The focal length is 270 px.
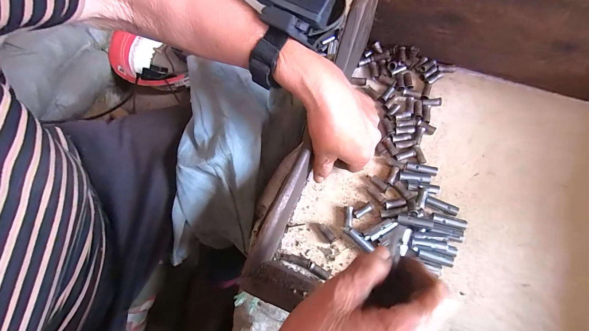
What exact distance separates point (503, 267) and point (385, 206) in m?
0.137

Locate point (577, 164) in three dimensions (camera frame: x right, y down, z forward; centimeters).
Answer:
(35.4, -0.2, 33.9)

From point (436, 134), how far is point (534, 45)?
0.470ft

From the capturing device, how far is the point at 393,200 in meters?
0.331

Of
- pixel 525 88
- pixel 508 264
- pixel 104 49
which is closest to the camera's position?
pixel 508 264

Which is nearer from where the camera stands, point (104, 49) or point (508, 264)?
point (508, 264)

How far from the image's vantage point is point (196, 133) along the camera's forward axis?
0.341 metres

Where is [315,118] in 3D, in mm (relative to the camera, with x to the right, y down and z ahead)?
(20, -46, 263)

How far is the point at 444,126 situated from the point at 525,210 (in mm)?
135

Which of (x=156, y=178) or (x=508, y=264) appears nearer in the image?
(x=508, y=264)

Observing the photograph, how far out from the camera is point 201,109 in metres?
0.346

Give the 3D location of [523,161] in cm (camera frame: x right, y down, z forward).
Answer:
(28.8, -0.5, 34.1)

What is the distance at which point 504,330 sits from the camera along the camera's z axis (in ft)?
0.899

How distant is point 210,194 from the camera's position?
14.21 inches

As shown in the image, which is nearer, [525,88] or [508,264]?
[508,264]

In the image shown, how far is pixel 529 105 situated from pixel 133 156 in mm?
537

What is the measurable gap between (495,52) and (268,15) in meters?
0.302

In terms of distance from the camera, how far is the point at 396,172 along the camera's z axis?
0.342 m

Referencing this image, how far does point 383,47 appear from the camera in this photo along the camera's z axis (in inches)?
16.18

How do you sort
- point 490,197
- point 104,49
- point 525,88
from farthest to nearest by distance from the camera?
point 104,49 > point 525,88 > point 490,197

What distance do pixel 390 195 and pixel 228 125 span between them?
0.216m

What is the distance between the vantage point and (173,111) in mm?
388

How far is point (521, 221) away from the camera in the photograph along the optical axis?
1.029 feet
